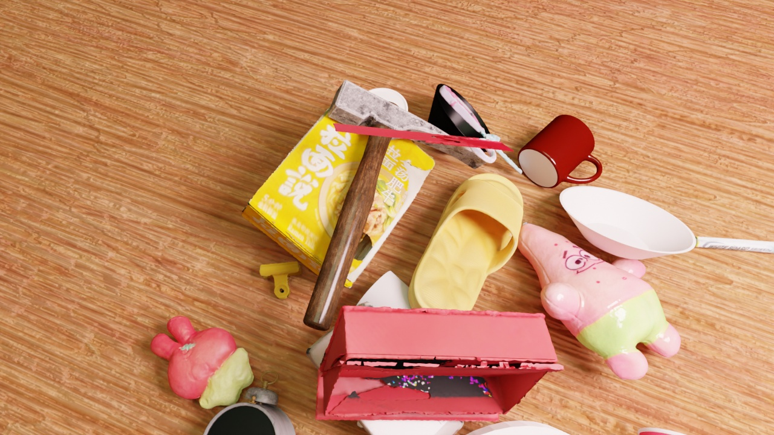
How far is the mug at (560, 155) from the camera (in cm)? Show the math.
Opposite edges: (518, 161), (600, 161)
True size ≈ 11.7 cm
Size in the image = 600 - 518 = 82 px
Focal length ≈ 550 px
Distance = focal length · true size / size in the image = 550 · 11.7 / 82 = 78.5 cm
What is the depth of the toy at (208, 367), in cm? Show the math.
Opposite edges: (167, 323), (240, 395)
True size ≈ 12.6 cm
Size in the image = √((240 - 167)² + (395 - 323)²) = 103 px
Distance = focal length · true size / size in the image = 550 · 12.6 / 103 = 67.3 cm
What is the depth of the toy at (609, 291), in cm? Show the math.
Opposite edges: (524, 223), (671, 356)
True size ≈ 24.9 cm
Size in the image = √((671 - 524)² + (356 - 223)²) = 198 px
Distance = focal length · true size / size in the image = 550 · 24.9 / 198 = 69.2 cm
